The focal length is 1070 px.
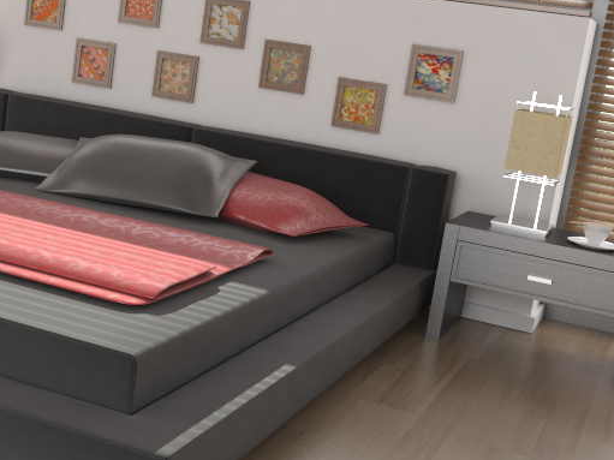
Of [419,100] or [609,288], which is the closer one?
[609,288]

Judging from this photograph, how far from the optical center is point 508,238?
3.75 metres

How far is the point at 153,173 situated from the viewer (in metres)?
3.78

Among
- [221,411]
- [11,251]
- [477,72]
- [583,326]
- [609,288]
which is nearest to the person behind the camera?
[221,411]

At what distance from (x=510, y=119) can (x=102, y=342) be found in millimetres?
2352

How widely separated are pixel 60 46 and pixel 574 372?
8.59 ft

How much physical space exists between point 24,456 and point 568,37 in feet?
8.94

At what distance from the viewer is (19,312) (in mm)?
2335

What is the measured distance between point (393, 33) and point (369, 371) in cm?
151

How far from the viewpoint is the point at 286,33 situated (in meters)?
4.39

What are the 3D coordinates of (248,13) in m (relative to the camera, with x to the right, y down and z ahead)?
(-0.25, -0.90, 4.43)

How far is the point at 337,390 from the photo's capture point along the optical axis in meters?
3.14

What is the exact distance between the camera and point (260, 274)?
3.08 m

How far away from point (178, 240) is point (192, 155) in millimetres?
720

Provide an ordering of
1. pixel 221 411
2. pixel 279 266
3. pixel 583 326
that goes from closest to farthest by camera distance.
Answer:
1. pixel 221 411
2. pixel 279 266
3. pixel 583 326

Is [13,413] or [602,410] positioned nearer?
[13,413]

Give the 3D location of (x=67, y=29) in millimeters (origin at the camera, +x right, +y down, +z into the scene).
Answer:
(-1075, -904, 4721)

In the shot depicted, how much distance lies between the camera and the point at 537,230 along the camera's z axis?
385cm

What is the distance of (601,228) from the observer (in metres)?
3.73

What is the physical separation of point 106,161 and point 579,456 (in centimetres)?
192

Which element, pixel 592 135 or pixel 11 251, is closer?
pixel 11 251

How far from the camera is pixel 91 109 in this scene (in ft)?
14.8

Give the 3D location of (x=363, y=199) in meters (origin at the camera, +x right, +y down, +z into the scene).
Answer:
(0.22, -0.12, 4.17)
